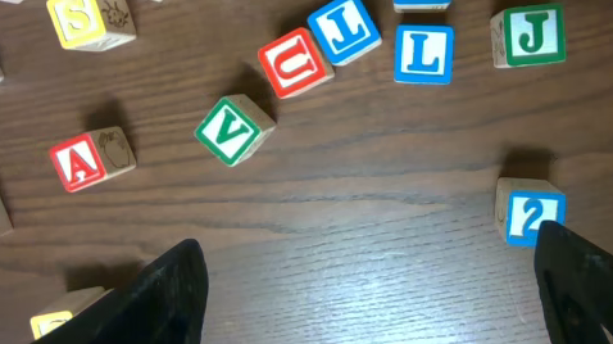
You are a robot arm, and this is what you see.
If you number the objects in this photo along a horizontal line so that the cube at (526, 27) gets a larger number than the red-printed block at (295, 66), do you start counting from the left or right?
left
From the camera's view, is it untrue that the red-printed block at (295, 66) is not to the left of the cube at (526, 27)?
yes
